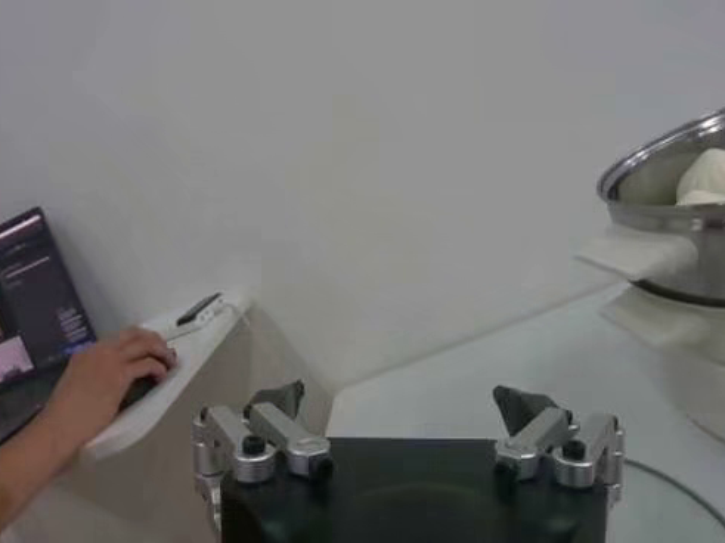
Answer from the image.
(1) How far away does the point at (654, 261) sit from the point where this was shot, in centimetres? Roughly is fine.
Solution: 32 centimetres.
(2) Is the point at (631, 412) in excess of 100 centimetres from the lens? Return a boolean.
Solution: False
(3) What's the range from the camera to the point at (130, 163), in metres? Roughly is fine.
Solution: 0.72 metres.
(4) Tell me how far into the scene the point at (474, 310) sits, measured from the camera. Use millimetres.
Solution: 731 millimetres.
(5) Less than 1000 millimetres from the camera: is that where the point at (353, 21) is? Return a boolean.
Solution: True
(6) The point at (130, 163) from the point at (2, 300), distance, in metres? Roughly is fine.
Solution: 0.30 metres.
